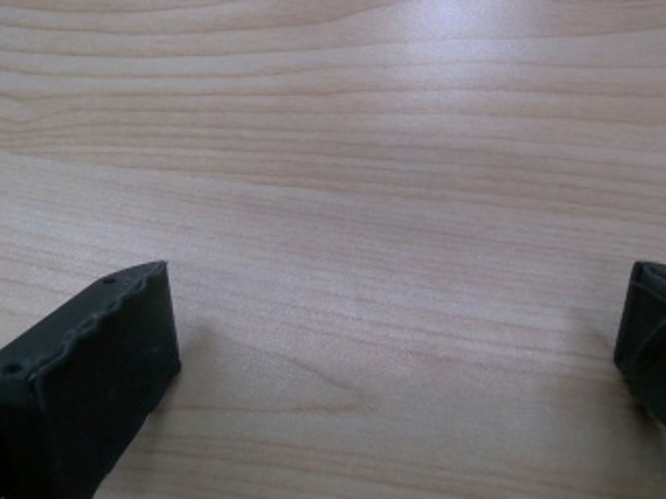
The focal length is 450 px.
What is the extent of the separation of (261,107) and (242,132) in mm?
10

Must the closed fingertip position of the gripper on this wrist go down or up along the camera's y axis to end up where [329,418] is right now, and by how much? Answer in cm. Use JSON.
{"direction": "down", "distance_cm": 3.0}

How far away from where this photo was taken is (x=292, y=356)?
0.104 meters

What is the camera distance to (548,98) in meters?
0.131

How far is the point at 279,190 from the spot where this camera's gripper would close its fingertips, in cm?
3.9

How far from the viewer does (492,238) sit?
11.3 cm

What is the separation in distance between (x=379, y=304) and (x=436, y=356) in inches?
0.70

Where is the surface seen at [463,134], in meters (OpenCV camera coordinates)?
(0.037, -0.033, 0.128)

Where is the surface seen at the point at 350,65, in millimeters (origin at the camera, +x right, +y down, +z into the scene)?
(6, -58, 143)

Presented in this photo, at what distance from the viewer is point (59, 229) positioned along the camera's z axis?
0.124 meters

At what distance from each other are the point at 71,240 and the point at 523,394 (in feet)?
0.388

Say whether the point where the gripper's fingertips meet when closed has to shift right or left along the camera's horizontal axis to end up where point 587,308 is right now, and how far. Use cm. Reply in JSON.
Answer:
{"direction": "right", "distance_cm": 4.5}

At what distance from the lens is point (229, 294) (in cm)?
11.2

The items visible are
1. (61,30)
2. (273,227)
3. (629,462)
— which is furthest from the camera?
(61,30)

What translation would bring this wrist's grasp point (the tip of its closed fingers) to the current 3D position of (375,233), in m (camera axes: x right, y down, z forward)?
(-0.004, -0.010, 0.004)

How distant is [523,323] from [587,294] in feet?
0.059

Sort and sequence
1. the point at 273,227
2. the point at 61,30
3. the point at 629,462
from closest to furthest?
the point at 629,462
the point at 273,227
the point at 61,30

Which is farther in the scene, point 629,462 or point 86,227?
point 86,227

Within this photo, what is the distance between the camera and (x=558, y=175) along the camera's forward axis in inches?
4.71

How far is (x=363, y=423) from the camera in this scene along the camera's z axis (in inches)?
3.81

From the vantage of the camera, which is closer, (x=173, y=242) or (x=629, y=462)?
(x=629, y=462)

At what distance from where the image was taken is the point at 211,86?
143 millimetres

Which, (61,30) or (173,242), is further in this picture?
(61,30)

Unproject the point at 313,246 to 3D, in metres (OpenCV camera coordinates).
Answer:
(-0.005, -0.001, 0.116)

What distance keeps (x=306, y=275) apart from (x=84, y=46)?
11.5 centimetres

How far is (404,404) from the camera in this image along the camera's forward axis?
98 mm

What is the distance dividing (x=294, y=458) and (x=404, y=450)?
23mm
